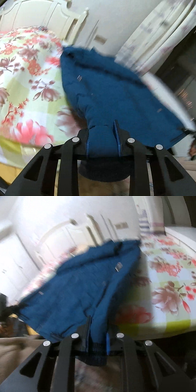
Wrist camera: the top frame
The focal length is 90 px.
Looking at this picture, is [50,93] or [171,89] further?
[171,89]

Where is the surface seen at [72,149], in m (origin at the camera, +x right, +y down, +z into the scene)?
(-0.021, 0.040, 0.064)

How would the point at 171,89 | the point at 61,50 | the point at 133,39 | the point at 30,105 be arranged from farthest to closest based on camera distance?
1. the point at 171,89
2. the point at 133,39
3. the point at 61,50
4. the point at 30,105

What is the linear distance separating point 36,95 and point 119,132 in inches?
7.46

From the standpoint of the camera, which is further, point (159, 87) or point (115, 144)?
point (159, 87)

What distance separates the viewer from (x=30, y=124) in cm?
13.2

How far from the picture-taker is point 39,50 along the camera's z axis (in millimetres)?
259

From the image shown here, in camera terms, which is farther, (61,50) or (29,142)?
(61,50)

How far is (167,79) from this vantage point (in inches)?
42.24

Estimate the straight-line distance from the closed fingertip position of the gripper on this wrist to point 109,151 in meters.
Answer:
0.058

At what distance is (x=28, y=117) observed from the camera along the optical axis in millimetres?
138

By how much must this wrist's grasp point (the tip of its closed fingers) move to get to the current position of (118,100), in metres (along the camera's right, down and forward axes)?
(0.044, -0.030, 0.103)

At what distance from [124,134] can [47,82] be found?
0.226 metres

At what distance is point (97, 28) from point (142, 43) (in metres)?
0.642

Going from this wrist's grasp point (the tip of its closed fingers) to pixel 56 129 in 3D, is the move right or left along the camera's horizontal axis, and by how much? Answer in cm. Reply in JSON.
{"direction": "left", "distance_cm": 8.8}

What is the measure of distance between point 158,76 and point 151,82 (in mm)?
531

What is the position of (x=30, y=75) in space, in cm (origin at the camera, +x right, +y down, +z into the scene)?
(-17.8, -5.8, 19.2)

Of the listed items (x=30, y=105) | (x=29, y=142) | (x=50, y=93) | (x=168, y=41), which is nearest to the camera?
(x=29, y=142)

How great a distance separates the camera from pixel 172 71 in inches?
38.62

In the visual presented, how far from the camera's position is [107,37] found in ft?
3.766

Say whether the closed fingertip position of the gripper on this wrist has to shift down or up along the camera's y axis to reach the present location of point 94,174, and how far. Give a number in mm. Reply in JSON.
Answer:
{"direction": "down", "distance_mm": 42}

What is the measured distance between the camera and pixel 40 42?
28.1cm

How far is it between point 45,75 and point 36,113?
0.426 ft

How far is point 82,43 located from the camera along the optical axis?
114.5cm

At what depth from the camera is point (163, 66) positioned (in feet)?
3.381

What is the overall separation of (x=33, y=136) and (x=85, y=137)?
10.9 cm

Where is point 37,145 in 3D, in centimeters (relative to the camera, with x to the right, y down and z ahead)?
(-10.1, 7.7, 11.5)
